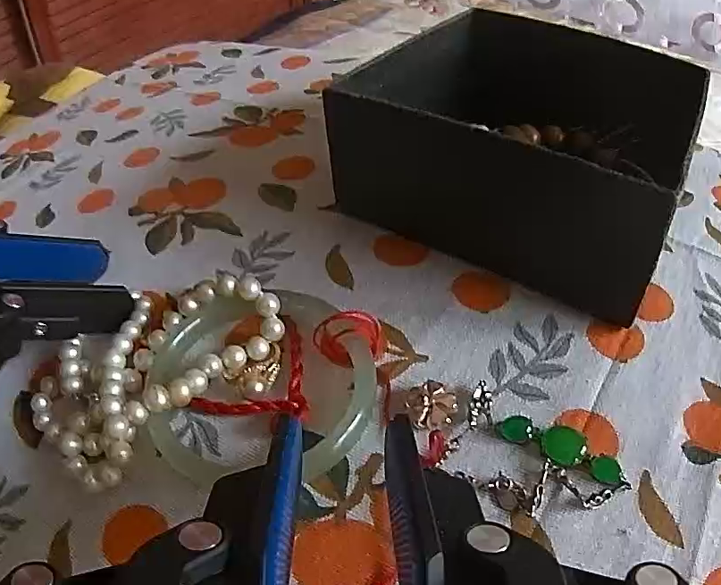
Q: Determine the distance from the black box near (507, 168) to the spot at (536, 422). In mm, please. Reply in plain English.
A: Going straight from the black box near (507, 168) to the spot at (536, 422) covers 78 mm.
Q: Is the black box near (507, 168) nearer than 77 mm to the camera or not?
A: no
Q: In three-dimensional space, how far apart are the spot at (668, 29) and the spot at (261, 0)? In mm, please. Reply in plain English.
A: A straight line from the spot at (668, 29) to the spot at (261, 0) would be 1456 mm long.
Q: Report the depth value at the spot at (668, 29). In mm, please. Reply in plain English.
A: Seen from the camera, the spot at (668, 29) lies at a depth of 1612 mm.
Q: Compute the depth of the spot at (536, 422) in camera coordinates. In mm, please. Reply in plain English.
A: The scene depth at the spot at (536, 422) is 154 mm.
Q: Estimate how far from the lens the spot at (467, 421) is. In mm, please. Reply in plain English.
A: Along the camera's viewing axis, the spot at (467, 421) is 157 mm out.
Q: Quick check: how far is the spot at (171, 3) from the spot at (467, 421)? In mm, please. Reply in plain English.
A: The 3D distance between the spot at (171, 3) and the spot at (467, 421) comes to 1084 mm.
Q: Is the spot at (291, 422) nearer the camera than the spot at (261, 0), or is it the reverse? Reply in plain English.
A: Looking at the spot at (291, 422) and the spot at (261, 0), what sits nearer the lens is the spot at (291, 422).
